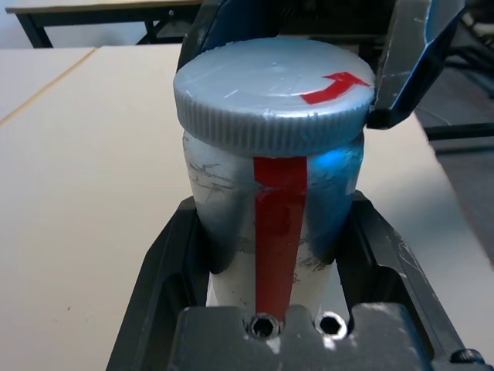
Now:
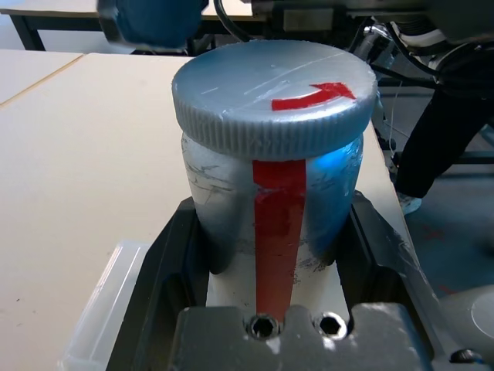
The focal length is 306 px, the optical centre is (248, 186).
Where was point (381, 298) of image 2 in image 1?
on the gripper
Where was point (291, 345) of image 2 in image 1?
on the gripper
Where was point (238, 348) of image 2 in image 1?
on the gripper
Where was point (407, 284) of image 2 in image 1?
on the gripper
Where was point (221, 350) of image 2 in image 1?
on the gripper
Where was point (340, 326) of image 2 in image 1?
on the gripper
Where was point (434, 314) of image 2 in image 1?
on the gripper
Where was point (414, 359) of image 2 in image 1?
on the gripper
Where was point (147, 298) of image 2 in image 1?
on the gripper
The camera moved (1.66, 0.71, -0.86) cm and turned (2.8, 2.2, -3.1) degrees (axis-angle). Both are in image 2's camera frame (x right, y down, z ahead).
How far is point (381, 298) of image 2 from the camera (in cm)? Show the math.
In image 1: it moves with the camera, so can't triangulate
Estimated depth ≈ 8.0 cm
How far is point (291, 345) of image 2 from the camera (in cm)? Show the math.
In image 1: it moves with the camera, so can't triangulate
Estimated depth ≈ 5.6 cm
